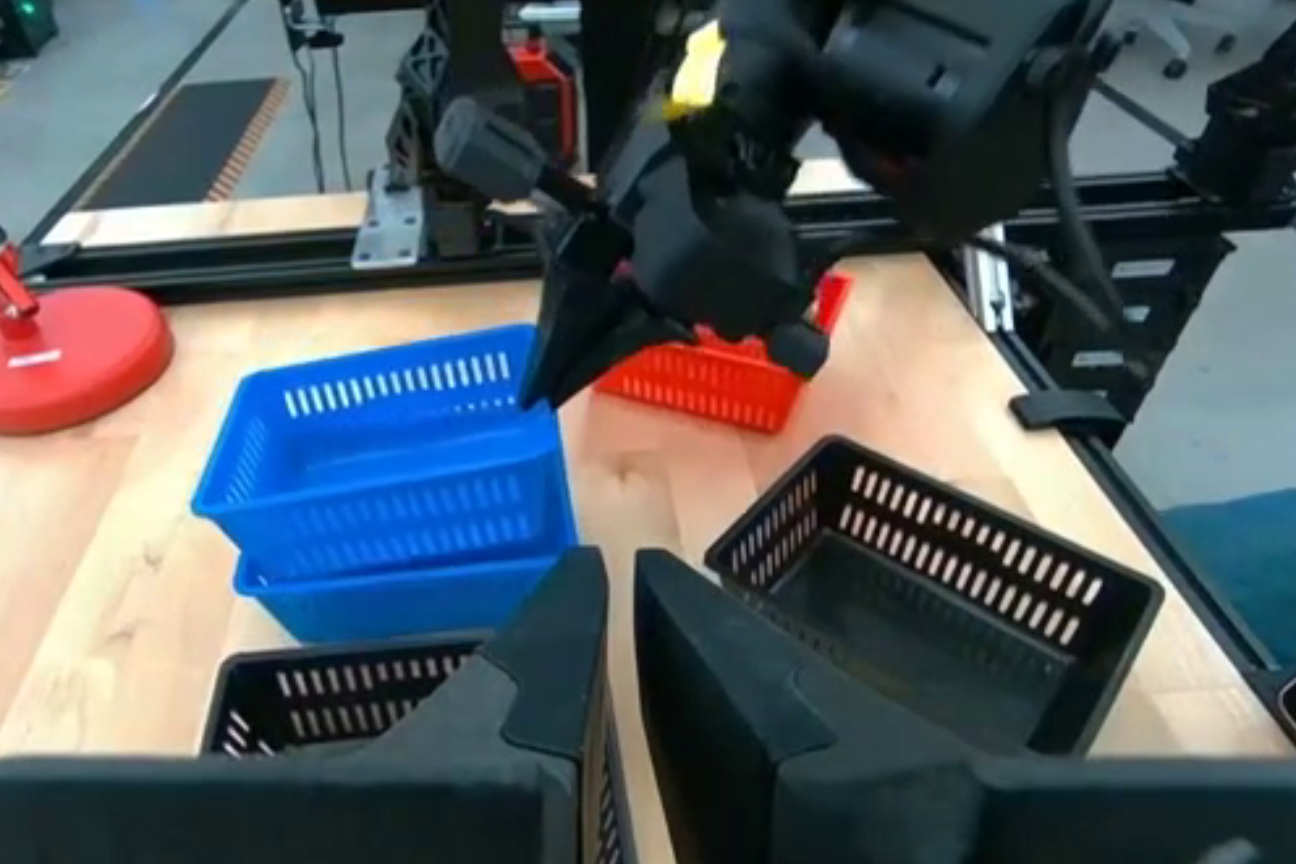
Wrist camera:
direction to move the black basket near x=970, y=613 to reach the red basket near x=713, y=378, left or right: left
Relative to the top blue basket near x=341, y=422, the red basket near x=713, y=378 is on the right in the image.
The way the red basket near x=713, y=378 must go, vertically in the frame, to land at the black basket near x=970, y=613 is down.
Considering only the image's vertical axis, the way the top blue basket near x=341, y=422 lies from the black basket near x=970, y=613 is up.
